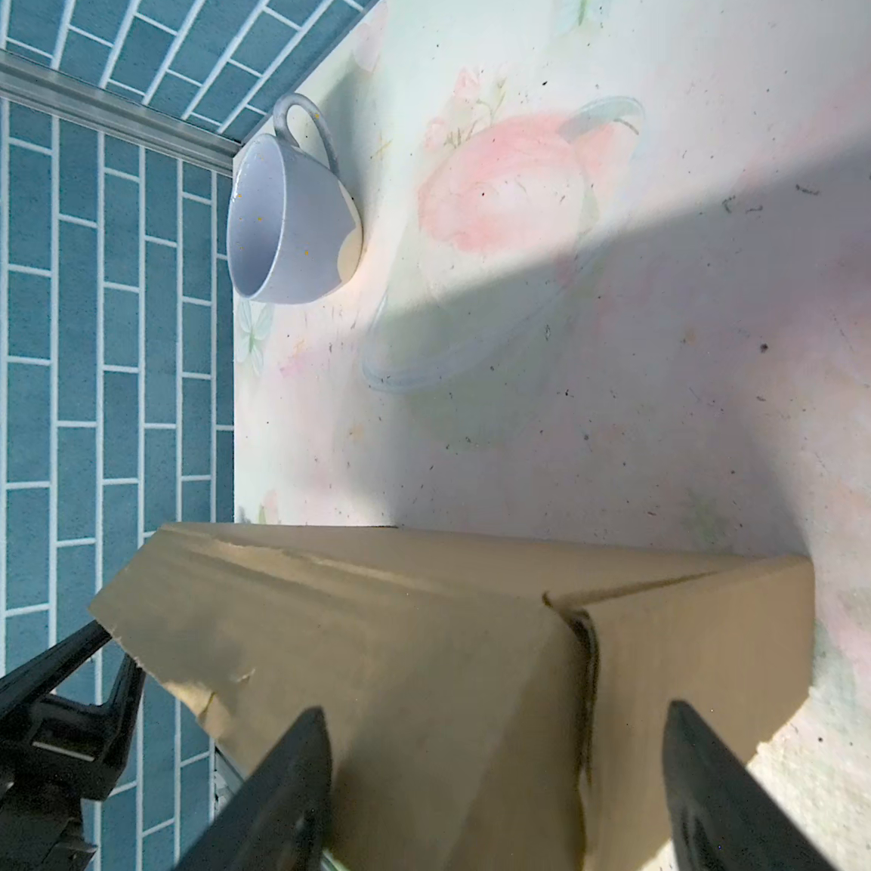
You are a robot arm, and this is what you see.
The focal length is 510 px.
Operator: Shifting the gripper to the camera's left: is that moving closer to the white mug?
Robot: yes
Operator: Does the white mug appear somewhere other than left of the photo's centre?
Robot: no
